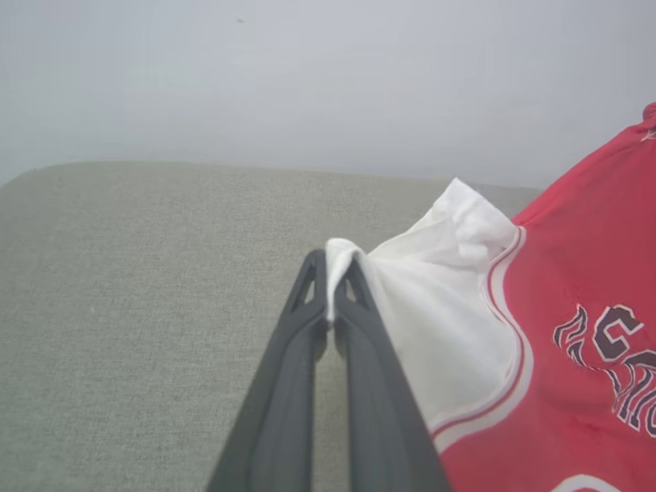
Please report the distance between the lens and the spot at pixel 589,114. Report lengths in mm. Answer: Around 612 millimeters.
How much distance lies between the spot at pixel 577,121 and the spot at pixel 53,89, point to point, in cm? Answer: ~94.2 centimeters
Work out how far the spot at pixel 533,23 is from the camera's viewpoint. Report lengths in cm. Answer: 50.4 centimeters, roughly.
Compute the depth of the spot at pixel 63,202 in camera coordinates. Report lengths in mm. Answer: Roughly 378 millimeters.
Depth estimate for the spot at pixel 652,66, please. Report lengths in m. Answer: It's roughly 0.555 meters from the lens.
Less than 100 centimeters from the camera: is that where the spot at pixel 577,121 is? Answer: Yes
